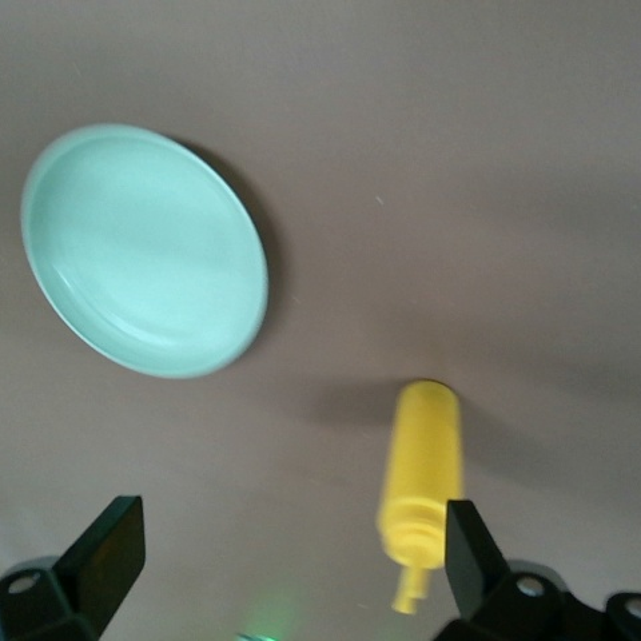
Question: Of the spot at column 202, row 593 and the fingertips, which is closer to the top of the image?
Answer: The fingertips are nearer the top of the image than the spot at column 202, row 593.

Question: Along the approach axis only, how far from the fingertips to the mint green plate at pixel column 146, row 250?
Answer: Close to 26.0 centimeters.

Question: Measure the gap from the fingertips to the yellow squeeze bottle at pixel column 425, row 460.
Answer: Distance is 18.7 centimeters.

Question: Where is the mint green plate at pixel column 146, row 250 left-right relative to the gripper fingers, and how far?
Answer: It's 13.6 centimeters to the left.

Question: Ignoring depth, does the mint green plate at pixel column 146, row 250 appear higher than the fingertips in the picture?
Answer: Yes.

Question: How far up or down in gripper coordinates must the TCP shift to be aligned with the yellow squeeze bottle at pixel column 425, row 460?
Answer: Go 4.9 centimeters down.

